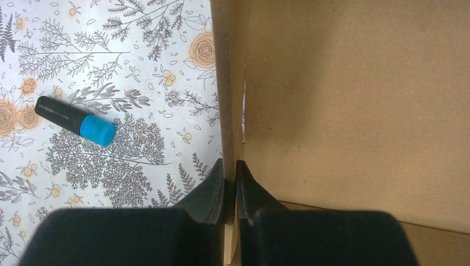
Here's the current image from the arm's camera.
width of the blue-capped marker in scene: 1 in
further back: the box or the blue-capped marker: the blue-capped marker
